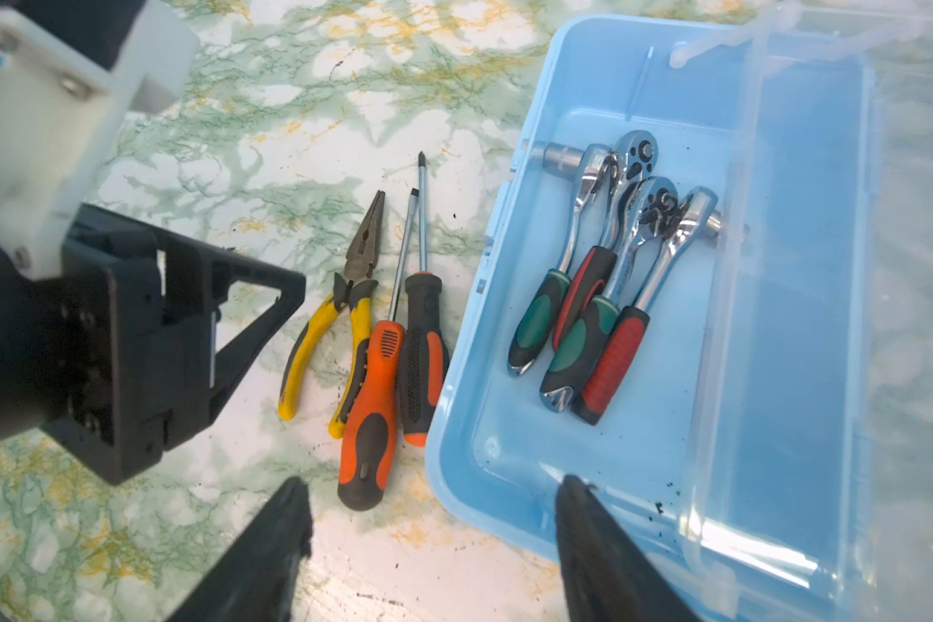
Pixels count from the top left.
[INFO] the orange-black screwdriver at [370, 429] forward separation from the fingertips along the approach axis: 0.106 m
[INFO] the orange-black screwdriver at [370, 429] left or right of hand: Left
